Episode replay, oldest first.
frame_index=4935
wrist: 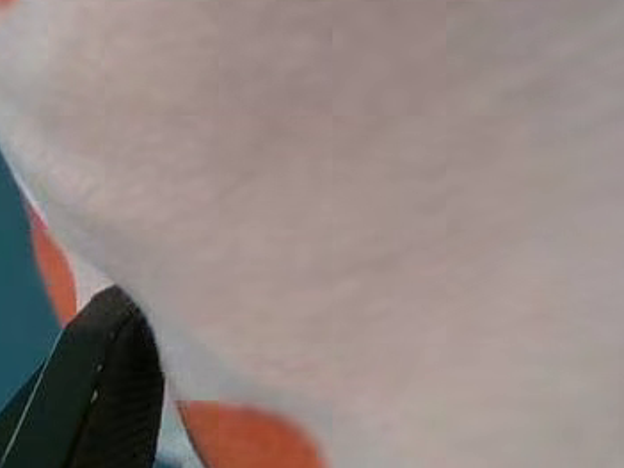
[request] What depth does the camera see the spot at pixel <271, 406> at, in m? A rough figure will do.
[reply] 0.07
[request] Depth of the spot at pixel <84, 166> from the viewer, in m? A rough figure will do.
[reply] 0.08
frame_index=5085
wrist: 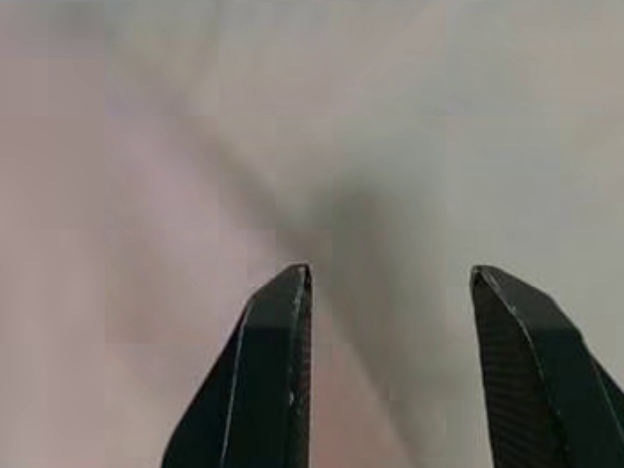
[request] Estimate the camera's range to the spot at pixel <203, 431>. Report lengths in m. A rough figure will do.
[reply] 0.08
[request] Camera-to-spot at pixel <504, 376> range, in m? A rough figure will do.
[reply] 0.09
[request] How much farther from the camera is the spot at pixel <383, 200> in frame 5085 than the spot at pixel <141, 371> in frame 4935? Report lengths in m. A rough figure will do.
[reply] 0.19
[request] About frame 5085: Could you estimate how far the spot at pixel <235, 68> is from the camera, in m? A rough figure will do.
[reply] 0.32
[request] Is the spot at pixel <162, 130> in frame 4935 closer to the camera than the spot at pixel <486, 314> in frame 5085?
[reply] yes
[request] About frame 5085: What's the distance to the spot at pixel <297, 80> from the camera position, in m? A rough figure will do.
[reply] 0.30
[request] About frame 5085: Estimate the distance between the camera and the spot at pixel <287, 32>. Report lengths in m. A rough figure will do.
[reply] 0.30
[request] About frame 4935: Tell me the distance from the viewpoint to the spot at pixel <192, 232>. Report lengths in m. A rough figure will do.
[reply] 0.07
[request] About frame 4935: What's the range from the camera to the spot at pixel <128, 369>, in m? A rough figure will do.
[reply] 0.08
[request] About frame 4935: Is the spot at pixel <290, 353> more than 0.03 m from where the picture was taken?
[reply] yes
